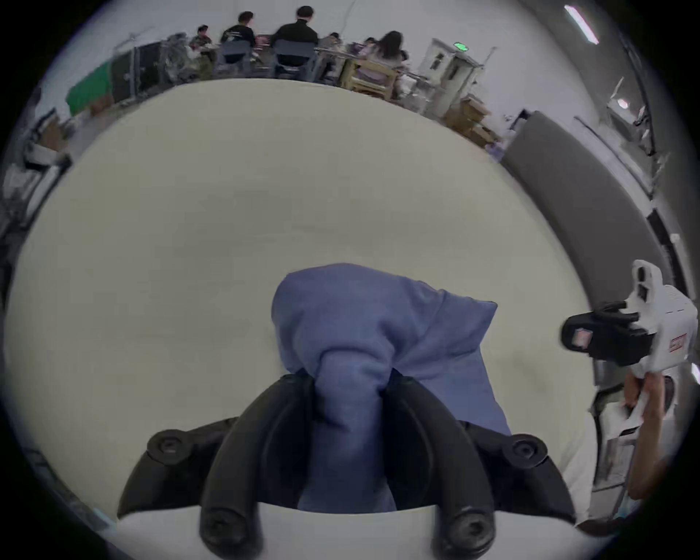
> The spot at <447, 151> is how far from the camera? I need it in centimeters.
about 61.3 cm
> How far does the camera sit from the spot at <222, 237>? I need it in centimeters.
about 20.2 cm
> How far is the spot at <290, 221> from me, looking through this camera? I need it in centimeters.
about 23.8 cm
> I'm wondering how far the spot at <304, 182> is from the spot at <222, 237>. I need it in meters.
about 0.146 m
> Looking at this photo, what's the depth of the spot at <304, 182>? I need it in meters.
about 0.281 m
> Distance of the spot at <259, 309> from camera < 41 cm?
yes
